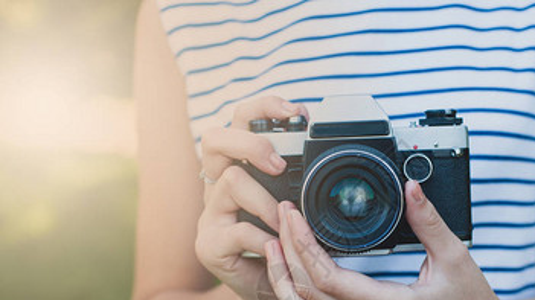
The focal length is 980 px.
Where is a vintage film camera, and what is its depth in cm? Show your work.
Pixel: (368, 172)
Endpoints: (243, 163), (468, 181)
Size in the image = sqrt((468 - 243)**2 + (181 - 163)**2) = 226 px
Physical size ~ 13.6 cm
Distance = focal length * physical size / size in the image = 980 * 13.6 / 226 = 59.0 cm
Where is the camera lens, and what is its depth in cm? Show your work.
Pixel: (352, 198)
Endpoints: (349, 145), (354, 252)
Size in the image = sqrt((354 - 349)**2 + (252 - 145)**2) = 107 px
Physical size ~ 6.4 cm
Distance = focal length * physical size / size in the image = 980 * 6.4 / 107 = 58.6 cm
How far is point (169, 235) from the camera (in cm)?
68.3
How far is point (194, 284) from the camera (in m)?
0.703
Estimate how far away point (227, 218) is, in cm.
60.6
